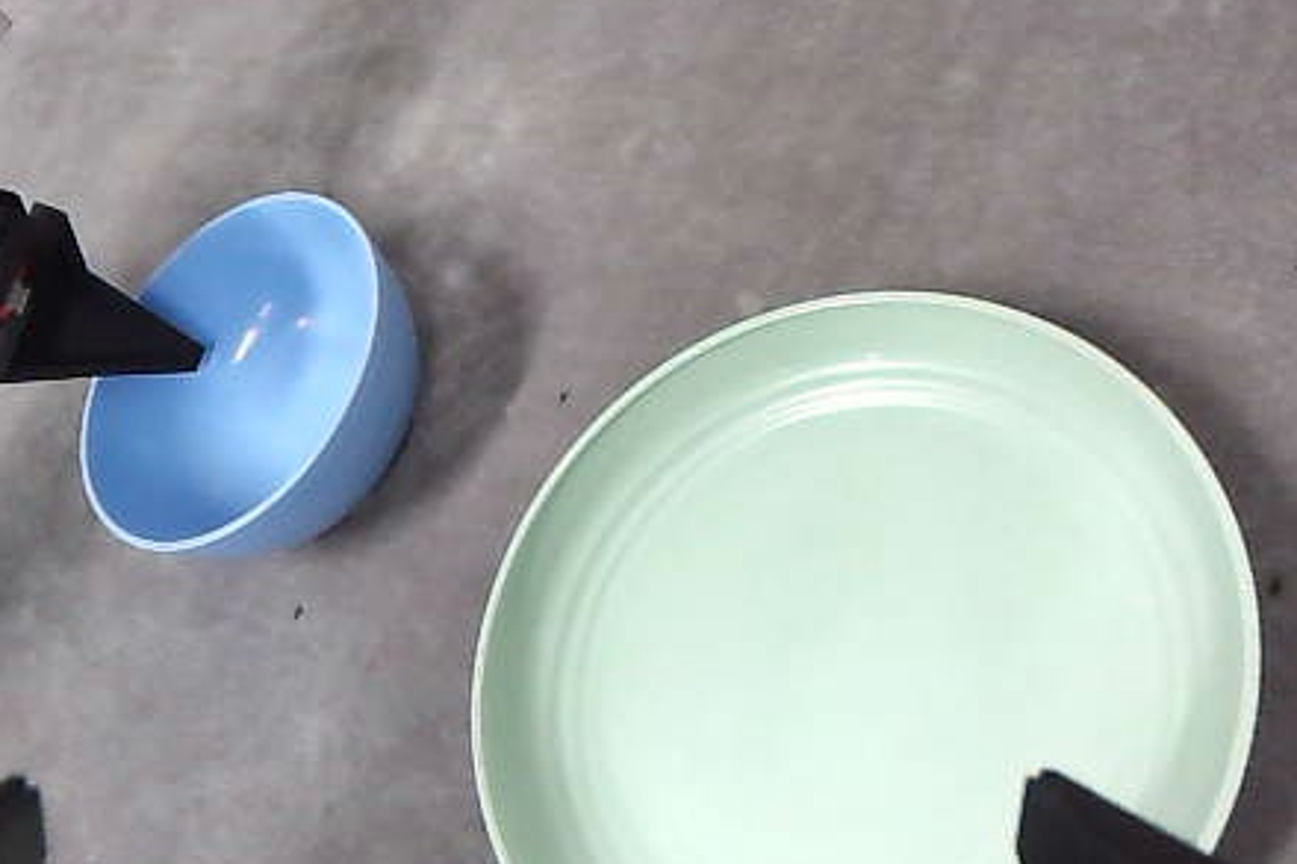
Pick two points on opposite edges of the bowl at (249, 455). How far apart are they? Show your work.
True size ≈ 12.7 cm
Edges: (174, 550), (351, 217)
Apparent size = sqrt((351 - 174)^2 + (550 - 217)^2) = 377 px
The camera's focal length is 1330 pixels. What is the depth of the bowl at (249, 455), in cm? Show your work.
Depth = focal length * true size / apparent size = 1330 * 12.7 / 377 = 44.8 cm
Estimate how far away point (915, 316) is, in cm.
34.9
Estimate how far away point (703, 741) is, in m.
0.356
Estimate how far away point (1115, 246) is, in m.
0.354
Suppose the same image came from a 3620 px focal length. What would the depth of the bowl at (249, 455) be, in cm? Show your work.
Depth = focal length * true size / apparent size = 3620 * 12.7 / 377 = 121.9 cm
